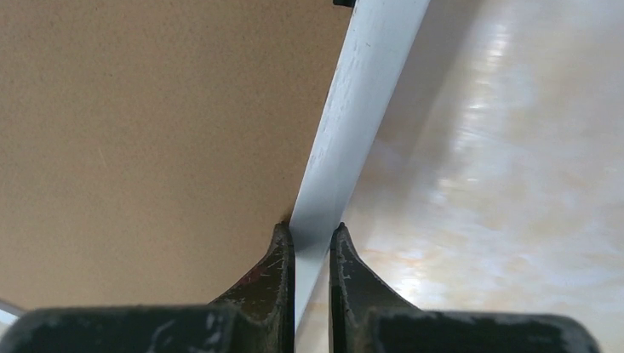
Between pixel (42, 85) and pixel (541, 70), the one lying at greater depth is pixel (42, 85).
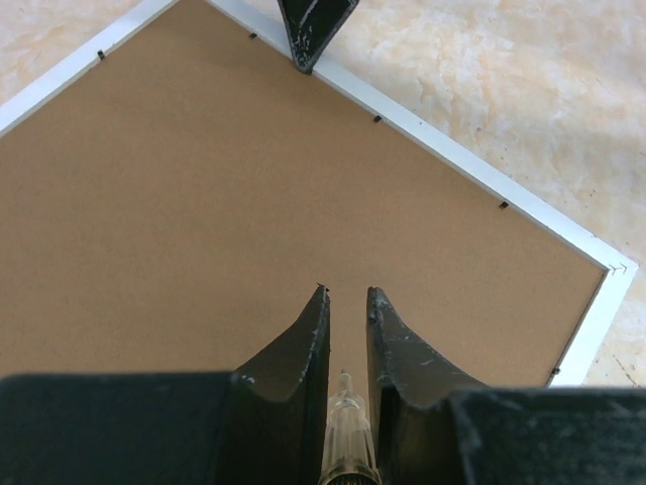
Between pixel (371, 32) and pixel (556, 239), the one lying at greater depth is pixel (371, 32).
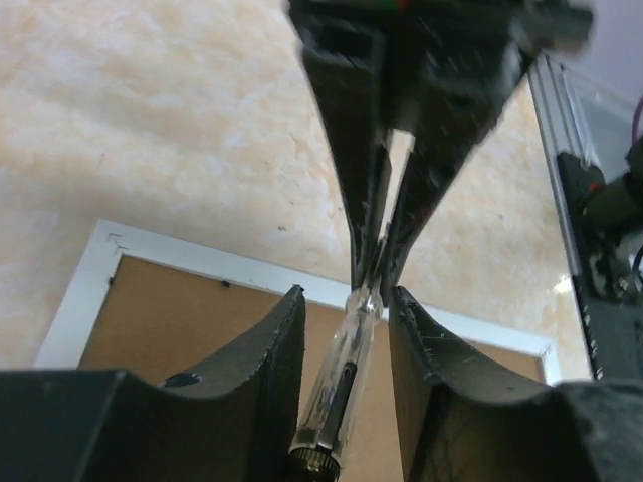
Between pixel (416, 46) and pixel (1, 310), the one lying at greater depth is pixel (1, 310).
